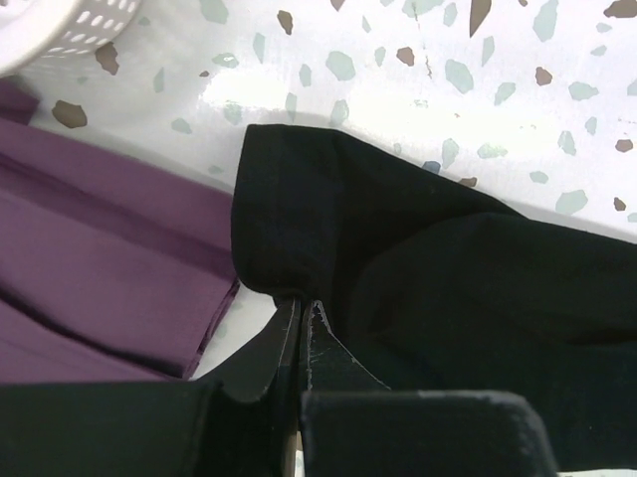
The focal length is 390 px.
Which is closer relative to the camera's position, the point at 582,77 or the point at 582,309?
the point at 582,77

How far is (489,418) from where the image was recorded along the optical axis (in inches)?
1.25

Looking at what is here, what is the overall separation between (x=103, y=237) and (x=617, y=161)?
0.949 feet

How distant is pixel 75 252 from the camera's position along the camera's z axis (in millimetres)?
190

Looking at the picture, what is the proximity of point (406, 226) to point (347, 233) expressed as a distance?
0.035m

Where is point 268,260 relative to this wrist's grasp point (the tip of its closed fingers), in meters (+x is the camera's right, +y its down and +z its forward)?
(-0.018, -0.016, 0.032)

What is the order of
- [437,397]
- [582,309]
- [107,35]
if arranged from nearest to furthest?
[437,397]
[107,35]
[582,309]

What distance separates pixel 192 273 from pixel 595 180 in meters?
0.239

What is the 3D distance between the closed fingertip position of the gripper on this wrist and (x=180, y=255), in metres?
0.085

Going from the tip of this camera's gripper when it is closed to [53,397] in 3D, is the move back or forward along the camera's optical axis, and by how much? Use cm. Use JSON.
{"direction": "back", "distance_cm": 11.6}

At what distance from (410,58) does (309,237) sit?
4.53 inches

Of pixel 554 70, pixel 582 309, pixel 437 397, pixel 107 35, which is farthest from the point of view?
pixel 582 309

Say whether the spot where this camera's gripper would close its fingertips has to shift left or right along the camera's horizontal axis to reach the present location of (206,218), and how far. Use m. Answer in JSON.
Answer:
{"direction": "left", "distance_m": 0.056}

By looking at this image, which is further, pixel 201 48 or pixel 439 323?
pixel 439 323

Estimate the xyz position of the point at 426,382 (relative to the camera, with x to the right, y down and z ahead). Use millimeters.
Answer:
(65, 90, 248)

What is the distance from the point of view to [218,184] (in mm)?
226

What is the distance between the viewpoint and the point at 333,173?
0.211 meters

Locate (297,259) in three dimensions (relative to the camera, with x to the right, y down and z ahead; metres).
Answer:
(-0.013, 0.008, 0.183)

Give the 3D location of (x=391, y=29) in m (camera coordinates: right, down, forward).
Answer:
(0.036, -0.115, 0.208)

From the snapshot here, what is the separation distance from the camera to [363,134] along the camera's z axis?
0.221 metres

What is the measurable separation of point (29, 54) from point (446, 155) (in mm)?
196

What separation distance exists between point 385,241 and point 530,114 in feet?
0.363

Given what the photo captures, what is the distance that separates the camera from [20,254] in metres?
0.189

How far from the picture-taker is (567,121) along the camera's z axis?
0.222 metres

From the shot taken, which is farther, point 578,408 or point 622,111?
point 578,408

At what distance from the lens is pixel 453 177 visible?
22.9 cm

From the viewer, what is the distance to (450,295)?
9.21 inches
